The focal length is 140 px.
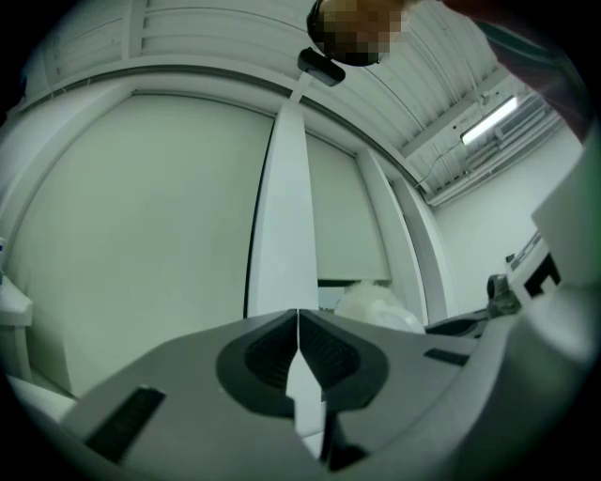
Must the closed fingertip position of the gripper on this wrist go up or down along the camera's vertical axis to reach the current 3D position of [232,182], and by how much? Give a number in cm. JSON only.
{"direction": "up", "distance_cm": 36.1}

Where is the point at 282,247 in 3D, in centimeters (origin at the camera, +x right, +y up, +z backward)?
(-6.9, -3.3, -52.3)

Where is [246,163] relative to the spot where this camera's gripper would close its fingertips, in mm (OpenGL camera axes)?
(-342, 514, -672)

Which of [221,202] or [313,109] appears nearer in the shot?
[221,202]

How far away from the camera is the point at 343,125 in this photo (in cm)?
130.1

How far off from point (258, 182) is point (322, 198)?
46.6 cm

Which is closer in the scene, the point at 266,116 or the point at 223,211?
the point at 223,211

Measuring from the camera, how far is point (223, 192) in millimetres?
667

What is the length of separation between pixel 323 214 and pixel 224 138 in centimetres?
85.6

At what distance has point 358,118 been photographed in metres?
1.25

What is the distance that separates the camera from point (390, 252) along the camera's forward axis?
1.12m

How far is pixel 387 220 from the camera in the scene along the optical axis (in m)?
1.20

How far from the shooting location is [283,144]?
29.27 inches

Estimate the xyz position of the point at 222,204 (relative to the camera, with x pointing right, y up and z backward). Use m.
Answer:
(-0.394, 0.172, -0.646)

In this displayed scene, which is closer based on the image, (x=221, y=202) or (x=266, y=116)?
(x=221, y=202)

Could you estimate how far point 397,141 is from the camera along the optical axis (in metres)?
1.56

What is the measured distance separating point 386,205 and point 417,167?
1.47m

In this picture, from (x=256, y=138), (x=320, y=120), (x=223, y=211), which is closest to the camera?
(x=223, y=211)

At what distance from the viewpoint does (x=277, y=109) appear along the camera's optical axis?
3.528 feet

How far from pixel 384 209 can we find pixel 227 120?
5.108ft

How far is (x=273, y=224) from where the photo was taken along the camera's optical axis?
0.54 m

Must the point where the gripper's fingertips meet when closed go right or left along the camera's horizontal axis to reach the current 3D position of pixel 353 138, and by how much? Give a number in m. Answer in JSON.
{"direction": "right", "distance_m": 0.604}

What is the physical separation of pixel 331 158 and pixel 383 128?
1045 mm

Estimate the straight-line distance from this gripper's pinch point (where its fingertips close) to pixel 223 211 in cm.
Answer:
68.3

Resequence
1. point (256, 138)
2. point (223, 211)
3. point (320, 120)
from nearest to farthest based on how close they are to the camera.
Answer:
point (223, 211), point (256, 138), point (320, 120)

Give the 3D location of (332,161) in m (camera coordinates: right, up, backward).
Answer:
(0.315, 0.764, -1.274)

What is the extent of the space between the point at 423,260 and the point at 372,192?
3.633 feet
